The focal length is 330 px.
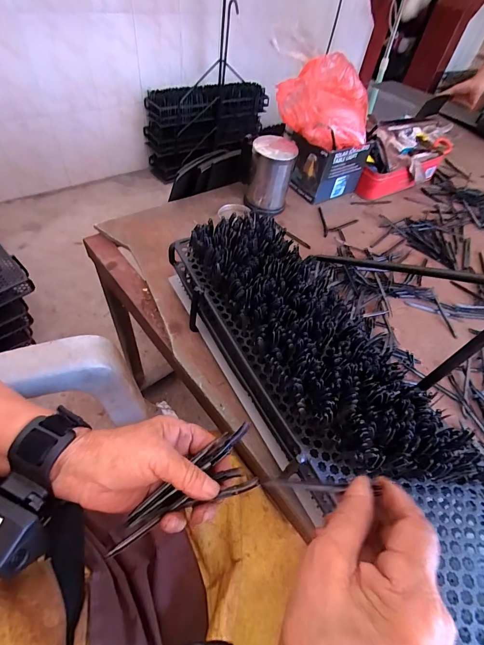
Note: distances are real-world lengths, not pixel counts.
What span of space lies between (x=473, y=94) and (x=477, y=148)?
282mm

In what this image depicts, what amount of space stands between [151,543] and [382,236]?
630 mm

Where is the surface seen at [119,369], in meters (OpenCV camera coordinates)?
(-0.135, 0.052, 0.363)

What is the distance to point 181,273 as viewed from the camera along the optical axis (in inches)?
17.59

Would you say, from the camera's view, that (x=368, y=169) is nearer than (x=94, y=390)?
No

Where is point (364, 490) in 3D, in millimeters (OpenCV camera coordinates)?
(74, 101, 199)

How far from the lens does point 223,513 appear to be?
1.119 ft

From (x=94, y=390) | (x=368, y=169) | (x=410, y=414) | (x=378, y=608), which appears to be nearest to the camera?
(x=378, y=608)

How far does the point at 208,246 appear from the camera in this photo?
383mm

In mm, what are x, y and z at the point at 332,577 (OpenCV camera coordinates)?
(43, 122, 157)

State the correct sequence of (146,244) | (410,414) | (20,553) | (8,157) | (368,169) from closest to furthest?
1. (20,553)
2. (410,414)
3. (146,244)
4. (368,169)
5. (8,157)

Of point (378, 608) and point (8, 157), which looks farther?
point (8, 157)

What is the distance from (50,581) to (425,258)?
69.2 centimetres

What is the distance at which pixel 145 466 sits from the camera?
0.230 m

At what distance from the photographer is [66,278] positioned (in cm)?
116.9

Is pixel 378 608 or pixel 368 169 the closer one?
pixel 378 608

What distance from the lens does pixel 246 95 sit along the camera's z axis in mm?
1542

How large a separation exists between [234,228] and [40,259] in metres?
1.071

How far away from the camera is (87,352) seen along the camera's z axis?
33.5 cm

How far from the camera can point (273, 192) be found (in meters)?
0.621

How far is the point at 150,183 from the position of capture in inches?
63.19

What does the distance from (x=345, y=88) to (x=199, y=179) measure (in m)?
0.305

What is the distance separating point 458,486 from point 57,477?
315mm
